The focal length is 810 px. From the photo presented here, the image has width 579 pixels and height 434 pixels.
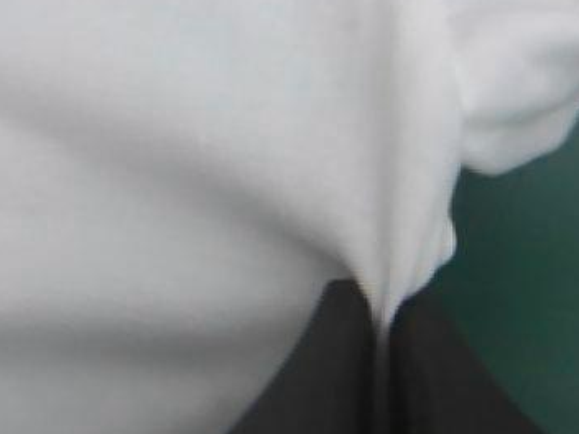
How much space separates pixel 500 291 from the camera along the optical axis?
8.02 inches

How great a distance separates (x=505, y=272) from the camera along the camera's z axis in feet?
0.665

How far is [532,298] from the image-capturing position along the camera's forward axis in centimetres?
20.3

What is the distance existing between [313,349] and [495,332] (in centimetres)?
11.9

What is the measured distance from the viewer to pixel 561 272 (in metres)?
0.201

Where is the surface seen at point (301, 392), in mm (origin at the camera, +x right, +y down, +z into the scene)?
(1, 18, 90)

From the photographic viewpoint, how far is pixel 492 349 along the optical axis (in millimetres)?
207

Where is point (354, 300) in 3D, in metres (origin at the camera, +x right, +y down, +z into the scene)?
(0.009, 0.011, 0.111)

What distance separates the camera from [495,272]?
7.99 inches

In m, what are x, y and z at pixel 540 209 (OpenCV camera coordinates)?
(0.062, -0.002, 0.199)

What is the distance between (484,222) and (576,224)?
0.074 ft

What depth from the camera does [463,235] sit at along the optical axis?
7.99 inches

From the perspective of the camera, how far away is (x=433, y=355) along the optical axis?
0.095 metres

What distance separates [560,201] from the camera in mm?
198
